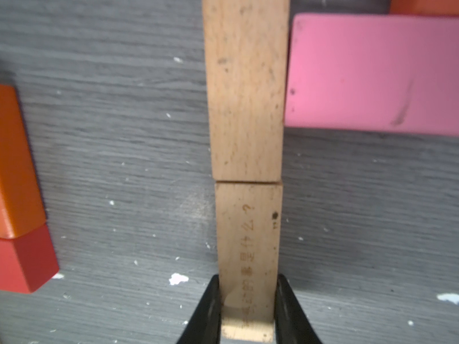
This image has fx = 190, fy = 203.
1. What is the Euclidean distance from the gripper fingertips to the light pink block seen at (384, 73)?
~9.5 centimetres
